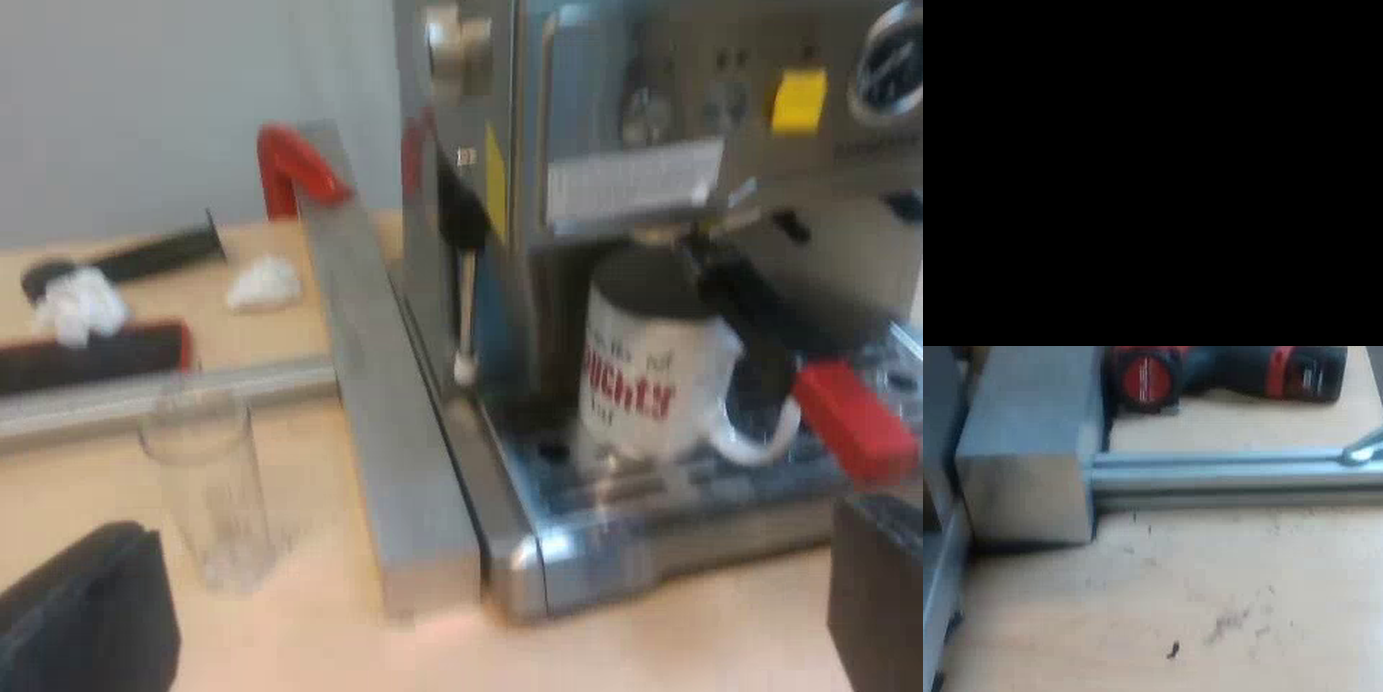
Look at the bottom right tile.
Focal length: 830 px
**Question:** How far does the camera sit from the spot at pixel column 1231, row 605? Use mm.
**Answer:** Estimated at 532 mm.

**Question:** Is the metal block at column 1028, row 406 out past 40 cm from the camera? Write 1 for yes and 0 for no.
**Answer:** 1

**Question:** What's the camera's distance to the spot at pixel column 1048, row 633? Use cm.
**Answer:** I'd estimate 52.5 cm.

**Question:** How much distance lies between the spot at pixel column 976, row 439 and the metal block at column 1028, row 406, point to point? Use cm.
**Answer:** Around 4.8 cm, point to point.

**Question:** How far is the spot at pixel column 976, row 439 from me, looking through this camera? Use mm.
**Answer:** Approximately 548 mm.

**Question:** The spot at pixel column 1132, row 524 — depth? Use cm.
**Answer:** About 59.9 cm.

